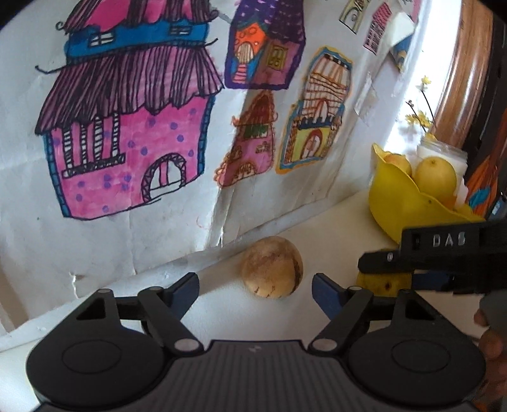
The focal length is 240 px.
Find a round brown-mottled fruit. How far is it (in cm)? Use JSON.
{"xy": [272, 263], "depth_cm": 15.9}
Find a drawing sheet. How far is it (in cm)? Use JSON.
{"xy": [162, 129], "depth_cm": 8.8}
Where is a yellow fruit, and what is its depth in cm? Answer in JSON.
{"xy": [433, 176], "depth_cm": 19.5}
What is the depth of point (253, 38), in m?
0.085
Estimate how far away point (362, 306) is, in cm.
7.8
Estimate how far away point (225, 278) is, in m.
0.177
